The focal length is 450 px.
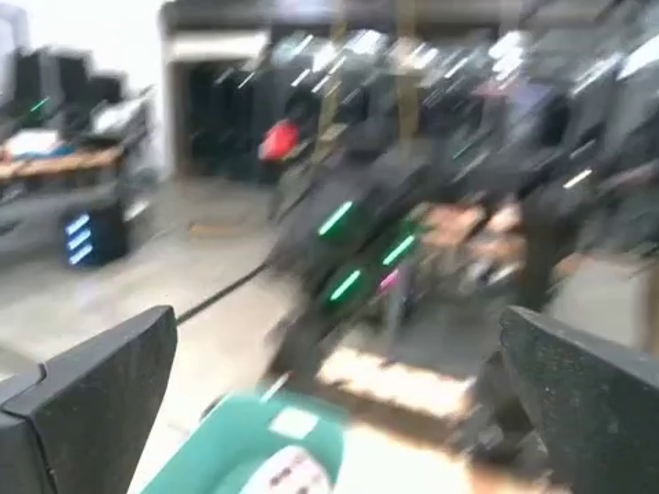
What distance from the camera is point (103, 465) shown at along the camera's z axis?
7.2cm

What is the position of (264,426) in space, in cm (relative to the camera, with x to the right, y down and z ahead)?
(-9.5, 26.0, 63.6)

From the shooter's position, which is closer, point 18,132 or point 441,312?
point 441,312

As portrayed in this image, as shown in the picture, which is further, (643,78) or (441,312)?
(643,78)

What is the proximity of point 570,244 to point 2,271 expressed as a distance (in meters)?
3.87

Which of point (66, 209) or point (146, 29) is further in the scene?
point (146, 29)

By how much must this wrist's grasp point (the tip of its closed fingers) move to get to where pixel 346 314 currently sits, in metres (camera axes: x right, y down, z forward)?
(0.013, 0.047, 0.329)

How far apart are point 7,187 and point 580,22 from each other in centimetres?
474.8

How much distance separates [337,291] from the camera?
0.43 meters

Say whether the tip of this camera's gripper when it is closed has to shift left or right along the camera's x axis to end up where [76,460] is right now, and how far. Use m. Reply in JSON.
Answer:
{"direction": "left", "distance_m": 0.042}

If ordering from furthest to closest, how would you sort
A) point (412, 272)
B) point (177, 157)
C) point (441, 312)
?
1. point (177, 157)
2. point (441, 312)
3. point (412, 272)

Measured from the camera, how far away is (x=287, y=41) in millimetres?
4916

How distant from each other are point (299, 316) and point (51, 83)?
12.986ft

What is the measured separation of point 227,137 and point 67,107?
2.18m

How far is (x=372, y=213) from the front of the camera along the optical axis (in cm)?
40.8

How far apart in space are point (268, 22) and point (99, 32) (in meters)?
1.82

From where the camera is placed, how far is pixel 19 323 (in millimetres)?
2558

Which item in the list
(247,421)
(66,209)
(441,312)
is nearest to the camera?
(247,421)

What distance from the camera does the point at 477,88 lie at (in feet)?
14.30

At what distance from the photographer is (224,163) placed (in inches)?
223.50

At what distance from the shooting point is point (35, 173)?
9.928 feet

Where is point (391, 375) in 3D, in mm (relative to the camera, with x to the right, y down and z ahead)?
(127, 264, 919)

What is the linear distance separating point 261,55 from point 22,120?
2.68 metres

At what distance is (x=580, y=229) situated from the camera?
0.56 meters

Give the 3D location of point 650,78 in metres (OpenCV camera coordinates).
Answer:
(2.248, -1.182, 3.251)

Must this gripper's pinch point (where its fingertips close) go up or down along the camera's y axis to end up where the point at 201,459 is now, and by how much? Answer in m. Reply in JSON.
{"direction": "down", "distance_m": 0.254}

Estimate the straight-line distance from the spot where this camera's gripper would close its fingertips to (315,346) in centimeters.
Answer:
32.9
